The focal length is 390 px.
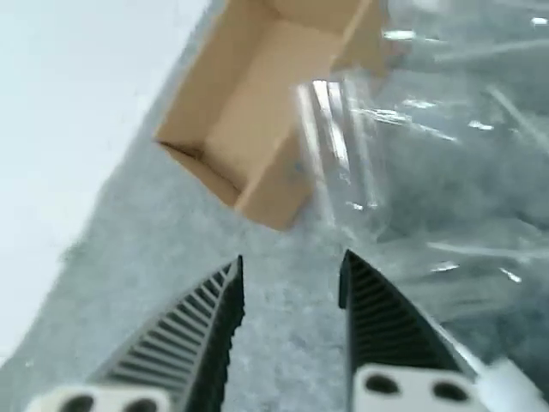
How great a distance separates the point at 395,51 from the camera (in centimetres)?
28.6

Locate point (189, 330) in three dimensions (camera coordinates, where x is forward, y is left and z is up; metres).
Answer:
(0.093, 0.020, -0.029)

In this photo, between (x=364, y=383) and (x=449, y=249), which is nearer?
(x=364, y=383)

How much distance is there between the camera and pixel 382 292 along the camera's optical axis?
0.106 m

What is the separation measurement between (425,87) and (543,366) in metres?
0.180

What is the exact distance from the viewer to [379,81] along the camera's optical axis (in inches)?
11.36

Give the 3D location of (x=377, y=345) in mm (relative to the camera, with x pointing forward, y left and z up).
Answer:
(86, -23, -30)

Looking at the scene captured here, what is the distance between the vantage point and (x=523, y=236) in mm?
212

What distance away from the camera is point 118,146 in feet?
1.913

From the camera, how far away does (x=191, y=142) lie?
16.33 inches

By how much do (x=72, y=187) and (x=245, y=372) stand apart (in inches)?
16.42

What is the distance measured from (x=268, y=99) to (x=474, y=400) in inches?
13.80

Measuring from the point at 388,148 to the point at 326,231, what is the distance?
0.075 meters

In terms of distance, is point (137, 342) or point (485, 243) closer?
point (137, 342)

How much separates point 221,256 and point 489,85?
0.829 ft

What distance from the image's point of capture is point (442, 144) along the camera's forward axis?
24.9cm

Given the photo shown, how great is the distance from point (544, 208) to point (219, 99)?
0.308 meters

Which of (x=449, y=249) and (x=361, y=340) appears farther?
(x=449, y=249)

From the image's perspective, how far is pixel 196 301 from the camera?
0.340 feet

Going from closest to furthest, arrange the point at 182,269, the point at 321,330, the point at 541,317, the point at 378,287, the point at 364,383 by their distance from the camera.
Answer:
the point at 364,383 < the point at 378,287 < the point at 541,317 < the point at 321,330 < the point at 182,269

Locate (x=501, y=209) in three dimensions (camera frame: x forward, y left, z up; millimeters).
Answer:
(221, -129, 0)

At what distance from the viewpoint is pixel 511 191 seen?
0.220 m

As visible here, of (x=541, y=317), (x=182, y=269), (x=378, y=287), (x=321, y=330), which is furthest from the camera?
(x=182, y=269)
